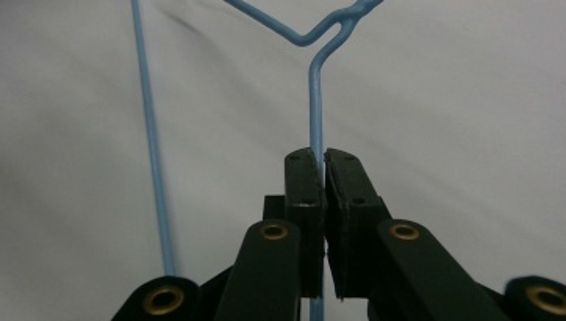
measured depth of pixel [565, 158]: 18.3 cm
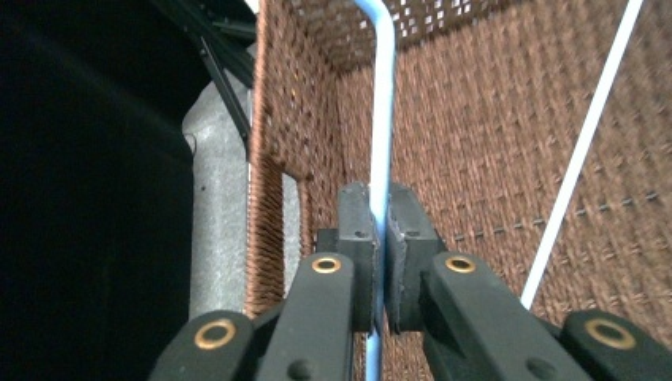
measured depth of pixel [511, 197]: 22.8 cm
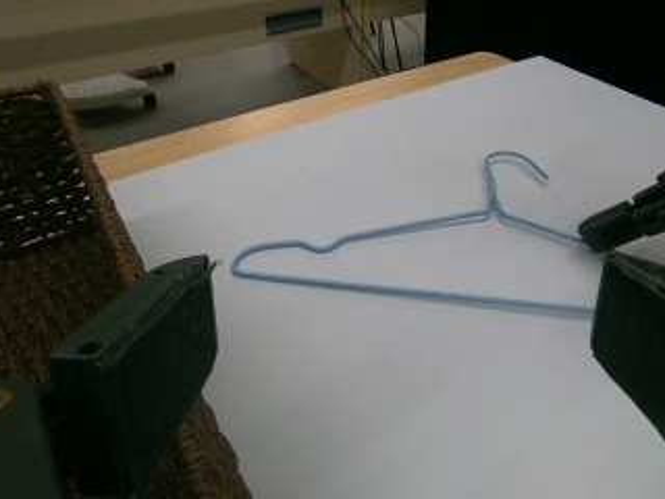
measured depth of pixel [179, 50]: 137.3 cm
